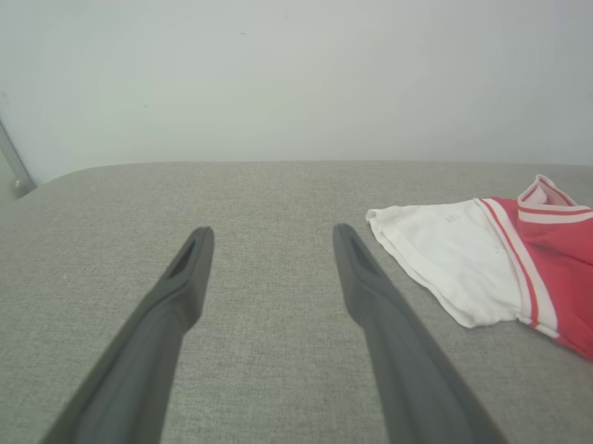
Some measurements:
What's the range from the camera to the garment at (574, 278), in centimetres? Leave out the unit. 20.5
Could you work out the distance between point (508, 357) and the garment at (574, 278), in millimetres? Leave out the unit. 79
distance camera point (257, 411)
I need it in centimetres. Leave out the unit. 16.5
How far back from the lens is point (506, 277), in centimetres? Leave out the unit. 22.7
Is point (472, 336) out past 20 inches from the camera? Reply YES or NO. NO
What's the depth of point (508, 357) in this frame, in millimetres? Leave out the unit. 183
